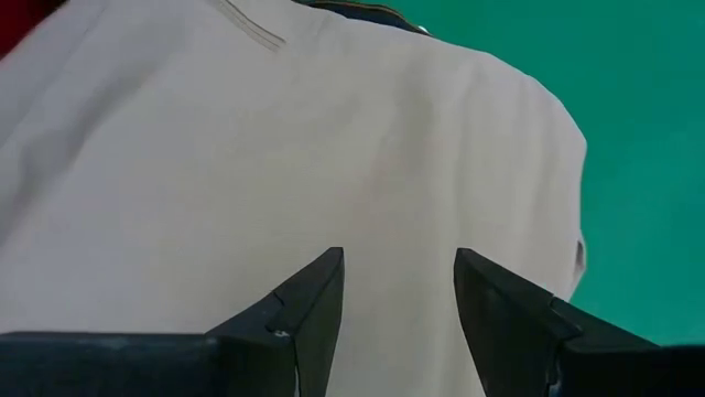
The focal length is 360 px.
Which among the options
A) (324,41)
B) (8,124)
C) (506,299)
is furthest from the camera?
(324,41)

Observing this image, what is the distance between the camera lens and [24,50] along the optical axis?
6.36 inches

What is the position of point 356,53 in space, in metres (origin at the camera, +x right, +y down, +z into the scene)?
(0.000, -0.090, 0.215)

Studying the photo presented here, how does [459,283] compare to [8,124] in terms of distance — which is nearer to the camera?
[459,283]

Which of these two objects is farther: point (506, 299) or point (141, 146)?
point (141, 146)

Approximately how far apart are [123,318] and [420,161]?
0.153 metres

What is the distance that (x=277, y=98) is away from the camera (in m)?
0.195

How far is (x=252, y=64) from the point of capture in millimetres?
197

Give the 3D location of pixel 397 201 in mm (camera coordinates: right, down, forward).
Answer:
(21, -1, 184)

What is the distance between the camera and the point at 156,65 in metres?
0.176

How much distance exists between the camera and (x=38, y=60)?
162mm

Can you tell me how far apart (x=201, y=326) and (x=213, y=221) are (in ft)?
0.156

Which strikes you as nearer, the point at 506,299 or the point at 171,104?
the point at 506,299

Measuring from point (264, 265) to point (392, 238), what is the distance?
63 mm

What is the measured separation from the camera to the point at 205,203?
0.170m

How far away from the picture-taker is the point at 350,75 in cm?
20.9

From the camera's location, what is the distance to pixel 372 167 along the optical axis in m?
0.190

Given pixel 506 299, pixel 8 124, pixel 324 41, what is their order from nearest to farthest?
pixel 506 299, pixel 8 124, pixel 324 41

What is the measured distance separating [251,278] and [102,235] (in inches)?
2.57

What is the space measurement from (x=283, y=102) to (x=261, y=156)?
0.034 m

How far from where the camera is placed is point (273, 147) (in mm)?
187

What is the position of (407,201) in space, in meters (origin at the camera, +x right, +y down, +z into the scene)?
(0.026, -0.001, 0.184)

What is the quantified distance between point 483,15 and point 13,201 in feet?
1.122
